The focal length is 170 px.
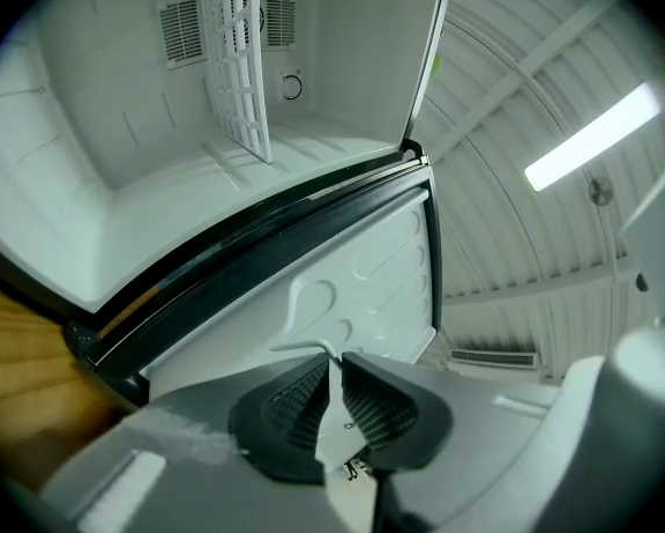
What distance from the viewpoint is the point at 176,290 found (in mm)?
99

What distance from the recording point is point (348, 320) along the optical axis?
0.21 meters

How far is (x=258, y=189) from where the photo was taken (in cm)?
14.1

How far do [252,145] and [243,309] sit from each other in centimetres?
17.4

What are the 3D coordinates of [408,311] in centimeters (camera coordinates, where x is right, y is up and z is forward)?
(13.7, -8.2, 29.7)

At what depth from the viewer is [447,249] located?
79.35 inches

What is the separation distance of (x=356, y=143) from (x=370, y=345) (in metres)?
0.29

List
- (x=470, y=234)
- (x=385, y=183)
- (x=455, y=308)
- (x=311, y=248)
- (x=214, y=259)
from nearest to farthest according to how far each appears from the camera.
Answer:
1. (x=214, y=259)
2. (x=311, y=248)
3. (x=385, y=183)
4. (x=470, y=234)
5. (x=455, y=308)

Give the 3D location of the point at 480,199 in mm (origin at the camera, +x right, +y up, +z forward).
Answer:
(1499, 675, 1390)

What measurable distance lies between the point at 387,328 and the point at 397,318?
27mm

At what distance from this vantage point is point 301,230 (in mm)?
136

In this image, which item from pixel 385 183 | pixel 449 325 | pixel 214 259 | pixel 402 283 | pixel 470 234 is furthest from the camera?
pixel 449 325

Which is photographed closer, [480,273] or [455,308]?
[480,273]

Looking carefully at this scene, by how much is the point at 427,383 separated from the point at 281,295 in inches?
4.05

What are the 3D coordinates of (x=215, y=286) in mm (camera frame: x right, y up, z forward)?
(-81, -14, 108)

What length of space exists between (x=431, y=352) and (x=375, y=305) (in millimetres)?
4017

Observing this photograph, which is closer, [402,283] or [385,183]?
[385,183]

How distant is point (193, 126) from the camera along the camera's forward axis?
0.18m

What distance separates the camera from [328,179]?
7.20 inches

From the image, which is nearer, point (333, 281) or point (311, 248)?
point (311, 248)

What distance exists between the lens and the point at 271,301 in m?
0.12

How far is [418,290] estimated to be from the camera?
0.991 ft
